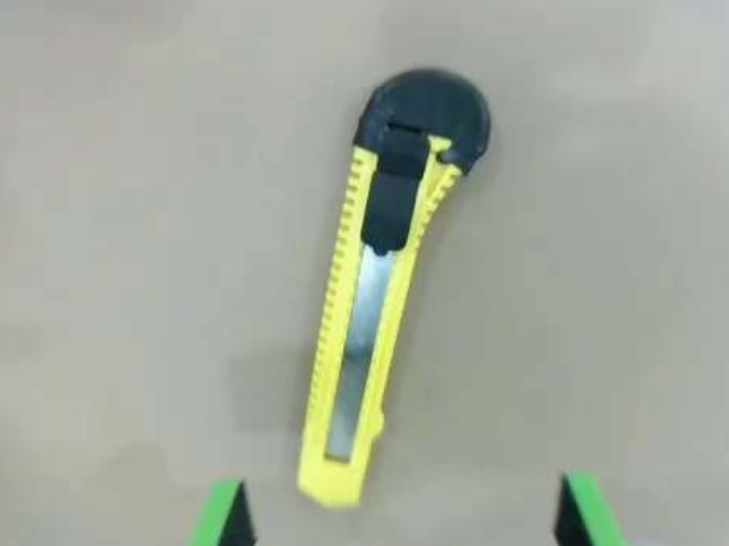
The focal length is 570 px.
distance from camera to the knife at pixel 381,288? 6.7 inches
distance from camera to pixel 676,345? 7.0 inches
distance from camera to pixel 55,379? 7.4 inches
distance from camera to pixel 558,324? 7.0 inches
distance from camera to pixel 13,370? 7.5 inches
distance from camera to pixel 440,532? 7.8 inches
